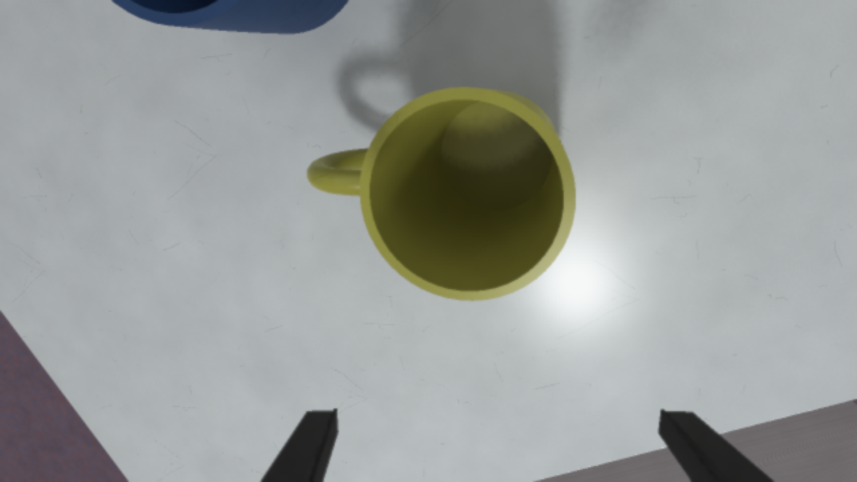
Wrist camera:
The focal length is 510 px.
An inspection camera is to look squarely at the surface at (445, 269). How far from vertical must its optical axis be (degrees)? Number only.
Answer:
87
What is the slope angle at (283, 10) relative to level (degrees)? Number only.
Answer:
89
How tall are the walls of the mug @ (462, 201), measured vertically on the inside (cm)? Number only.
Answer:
9.1
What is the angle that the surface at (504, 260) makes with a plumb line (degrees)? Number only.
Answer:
3
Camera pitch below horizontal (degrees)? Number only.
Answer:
67
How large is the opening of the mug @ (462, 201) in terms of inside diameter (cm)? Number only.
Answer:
6.5
